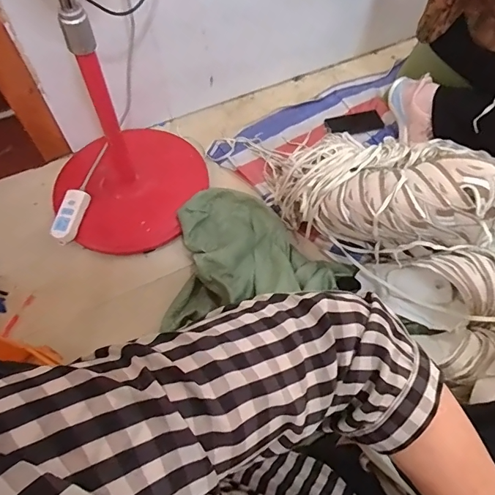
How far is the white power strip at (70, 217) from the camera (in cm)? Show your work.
Edges: (81, 190), (60, 242)
True span ≈ 14.7 cm
Apparent span = sqrt((81 - 60)^2 + (242 - 190)^2) = 56 px
Focal length ≈ 410 px
Depth = focal length * true span / apparent span = 410 * 14.7 / 56 = 107.6 cm
